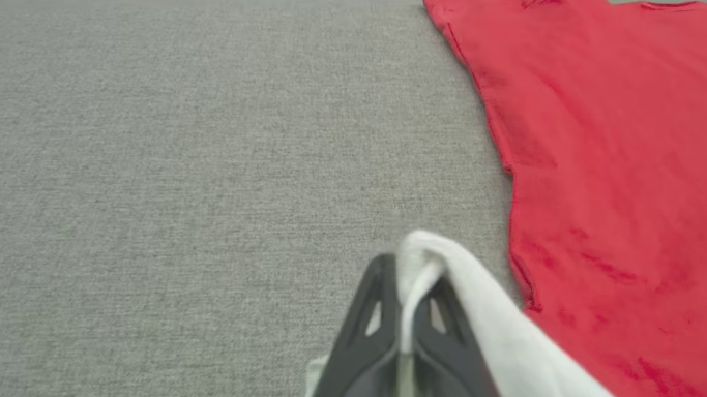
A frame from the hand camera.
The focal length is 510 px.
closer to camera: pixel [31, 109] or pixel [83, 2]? pixel [31, 109]
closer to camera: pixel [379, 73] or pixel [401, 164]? pixel [401, 164]
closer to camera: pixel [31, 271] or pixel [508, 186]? pixel [31, 271]
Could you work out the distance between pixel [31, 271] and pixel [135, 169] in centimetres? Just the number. 5.8
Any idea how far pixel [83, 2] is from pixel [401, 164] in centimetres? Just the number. 26.2
